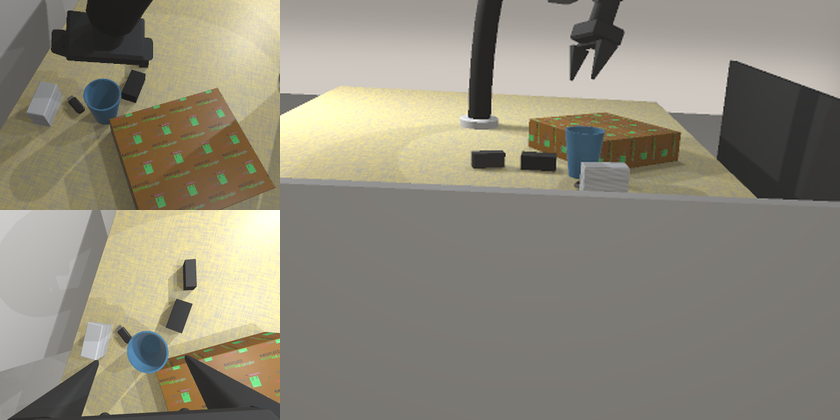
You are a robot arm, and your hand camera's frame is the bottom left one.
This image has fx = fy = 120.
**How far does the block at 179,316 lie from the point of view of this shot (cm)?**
Around 25.8 cm

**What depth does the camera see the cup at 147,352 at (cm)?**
Around 28.7 cm

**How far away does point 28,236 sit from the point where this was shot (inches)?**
Around 16.9 in

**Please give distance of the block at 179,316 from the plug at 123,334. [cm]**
Around 13.2 cm

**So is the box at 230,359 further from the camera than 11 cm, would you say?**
Yes

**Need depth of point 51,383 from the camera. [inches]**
Around 40.6 in

